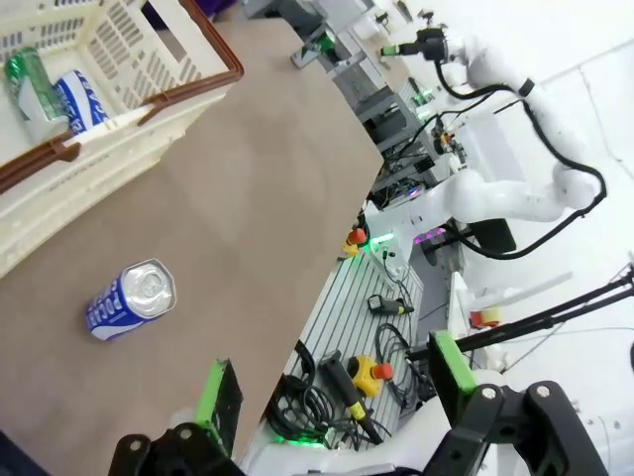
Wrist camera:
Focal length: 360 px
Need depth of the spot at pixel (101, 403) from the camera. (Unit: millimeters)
310 mm

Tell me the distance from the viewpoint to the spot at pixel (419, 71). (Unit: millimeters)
3944 mm

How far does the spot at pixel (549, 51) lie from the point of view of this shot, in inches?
133.3 in

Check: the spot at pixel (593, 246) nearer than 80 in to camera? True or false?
False

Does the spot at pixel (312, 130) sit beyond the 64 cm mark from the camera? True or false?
True

